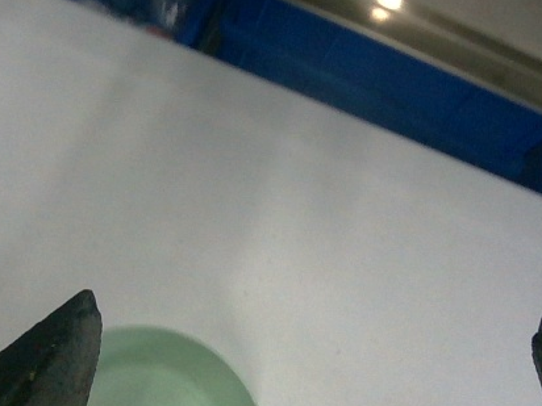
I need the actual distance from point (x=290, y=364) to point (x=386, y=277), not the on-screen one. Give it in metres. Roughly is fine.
0.09 m

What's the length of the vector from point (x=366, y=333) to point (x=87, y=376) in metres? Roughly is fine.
0.25 m

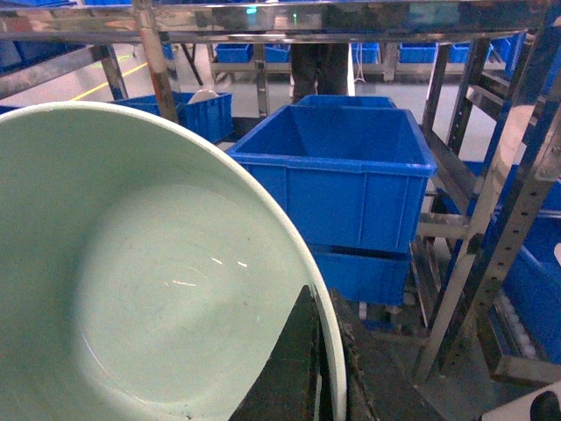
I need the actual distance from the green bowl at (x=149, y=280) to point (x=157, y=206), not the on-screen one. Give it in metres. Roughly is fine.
0.03 m

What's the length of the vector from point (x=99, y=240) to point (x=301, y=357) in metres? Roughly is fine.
0.09 m

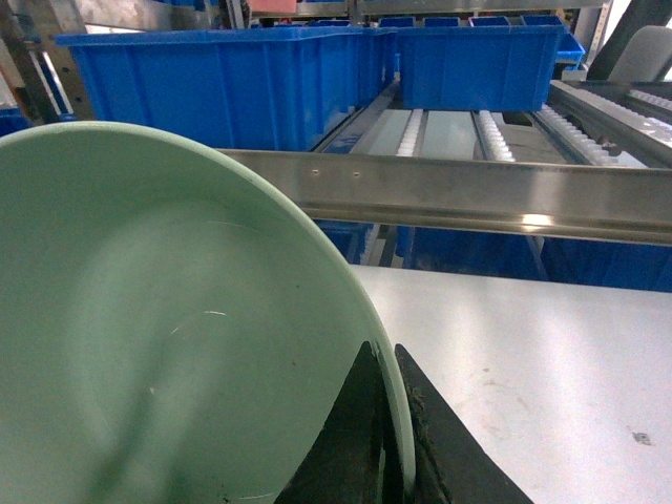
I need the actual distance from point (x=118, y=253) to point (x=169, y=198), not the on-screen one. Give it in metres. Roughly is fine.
0.03 m

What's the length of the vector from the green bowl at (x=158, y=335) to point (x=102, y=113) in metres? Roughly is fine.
0.62 m

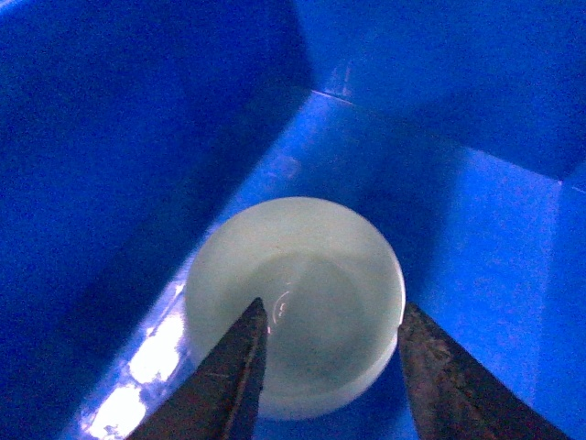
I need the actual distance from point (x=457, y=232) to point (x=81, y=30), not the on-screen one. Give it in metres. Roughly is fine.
0.28 m

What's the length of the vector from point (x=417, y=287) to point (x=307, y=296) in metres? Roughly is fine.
0.09 m

